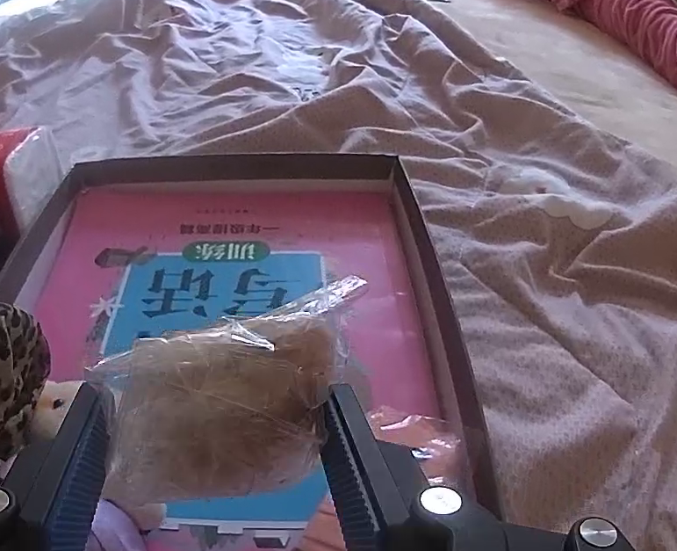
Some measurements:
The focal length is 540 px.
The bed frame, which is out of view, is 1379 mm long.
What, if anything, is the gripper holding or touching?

A brownish item in clear plastic

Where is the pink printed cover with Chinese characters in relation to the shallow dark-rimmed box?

The pink printed cover is inside the shallow dark-rimmed box.

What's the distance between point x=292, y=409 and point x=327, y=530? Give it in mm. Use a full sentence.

The 3D distance between point x=292, y=409 and point x=327, y=530 comes to 90 millimeters.

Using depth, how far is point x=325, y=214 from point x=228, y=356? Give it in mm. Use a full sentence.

Going straight from point x=325, y=214 to point x=228, y=356 covers 242 millimeters.

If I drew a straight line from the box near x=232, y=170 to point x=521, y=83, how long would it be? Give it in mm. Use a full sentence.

Measured point to point, the box near x=232, y=170 and point x=521, y=83 are 351 millimeters apart.

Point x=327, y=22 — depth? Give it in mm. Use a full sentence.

The scene depth at point x=327, y=22 is 691 millimeters.

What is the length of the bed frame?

1379 mm

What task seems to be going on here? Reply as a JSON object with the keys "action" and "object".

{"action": "picking up or placing", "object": "brownish item in clear plastic wrap"}

